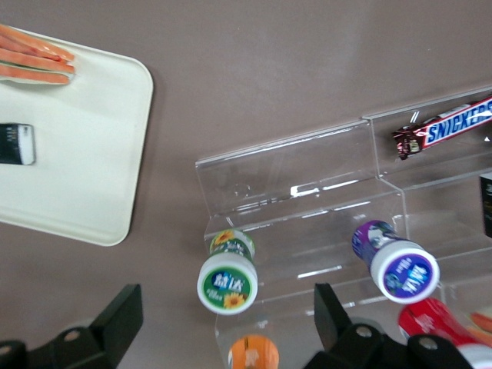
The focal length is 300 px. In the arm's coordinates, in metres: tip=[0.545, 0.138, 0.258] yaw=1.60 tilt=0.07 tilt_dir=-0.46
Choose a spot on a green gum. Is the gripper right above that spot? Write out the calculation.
Green gum: pixel (227, 280)
Spot straight below the gripper: (249, 186)
Gap right in the picture ≈ -0.015 m
Gap up in the picture ≈ -0.053 m
Picture right, in the arm's axes = (cos(yaw), sin(yaw)) = (cos(1.60), sin(1.60)) = (-0.029, 1.000)
Picture up, in the arm's axes = (-sin(yaw), cos(yaw)) = (-1.000, -0.029)
Move = gap right * picture right + gap up * picture up = -0.015 * (-0.029, 1.000) + (-0.053) * (-1.000, -0.029) = (0.053, -0.013) m
Target = tip + move = (0.545, 0.138) + (0.053, -0.013) = (0.598, 0.125) m
Distance to move = sqrt(0.053^2 + (-0.013)^2) = 0.055 m
Lined up (within 0.02 m)? 0.055 >= 0.02, so no
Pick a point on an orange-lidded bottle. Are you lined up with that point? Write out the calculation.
Orange-lidded bottle: pixel (254, 354)
Spot straight below the gripper: (249, 186)
Gap right in the picture ≈ 0.007 m
Gap up in the picture ≈ -0.127 m
Picture right, in the arm's axes = (cos(yaw), sin(yaw)) = (cos(1.60), sin(1.60)) = (-0.029, 1.000)
Picture up, in the arm's axes = (-sin(yaw), cos(yaw)) = (-1.000, -0.029)
Move = gap right * picture right + gap up * picture up = 0.007 * (-0.029, 1.000) + (-0.127) * (-1.000, -0.029) = (0.127, 0.011) m
Target = tip + move = (0.545, 0.138) + (0.127, 0.011) = (0.672, 0.149) m
Distance to move = sqrt(0.127^2 + 0.011^2) = 0.127 m
Lined up (within 0.02 m)? 0.127 >= 0.02, so no
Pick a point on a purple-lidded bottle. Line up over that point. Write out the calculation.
Purple-lidded bottle: pixel (403, 271)
Spot straight below the gripper: (249, 186)
Gap right in the picture ≈ 0.142 m
Gap up in the picture ≈ -0.047 m
Picture right, in the arm's axes = (cos(yaw), sin(yaw)) = (cos(1.60), sin(1.60)) = (-0.029, 1.000)
Picture up, in the arm's axes = (-sin(yaw), cos(yaw)) = (-1.000, -0.029)
Move = gap right * picture right + gap up * picture up = 0.142 * (-0.029, 1.000) + (-0.047) * (-1.000, -0.029) = (0.043, 0.143) m
Target = tip + move = (0.545, 0.138) + (0.043, 0.143) = (0.588, 0.281) m
Distance to move = sqrt(0.043^2 + 0.143^2) = 0.149 m
Already lined up (within 0.02 m)? 0.149 >= 0.02, so no
